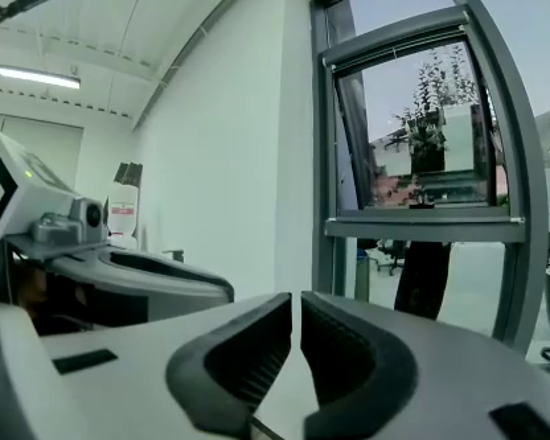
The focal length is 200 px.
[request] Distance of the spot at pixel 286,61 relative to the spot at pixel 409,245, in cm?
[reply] 91.2
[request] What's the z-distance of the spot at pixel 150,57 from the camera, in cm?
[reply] 169.7
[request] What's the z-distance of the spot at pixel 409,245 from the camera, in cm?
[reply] 71.1
